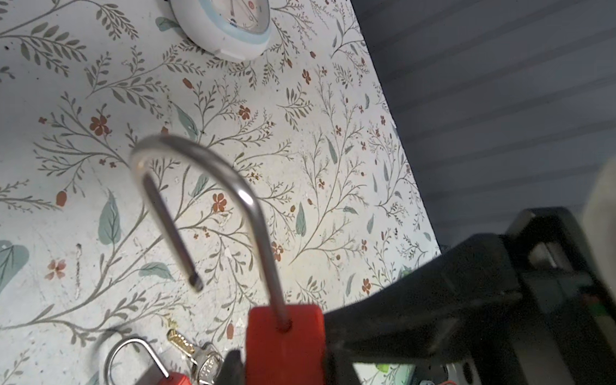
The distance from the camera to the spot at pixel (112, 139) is 237mm.
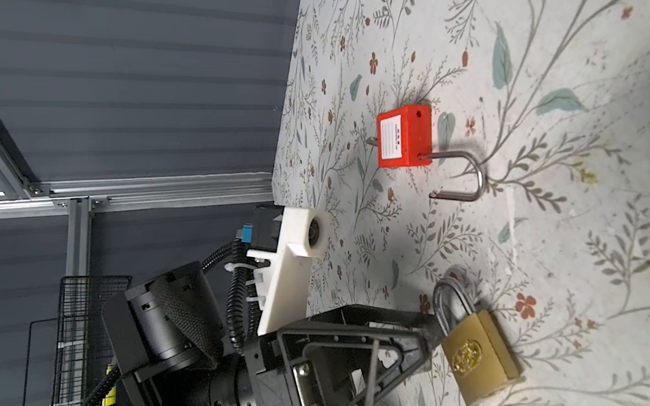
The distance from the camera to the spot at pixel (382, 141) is 297mm.
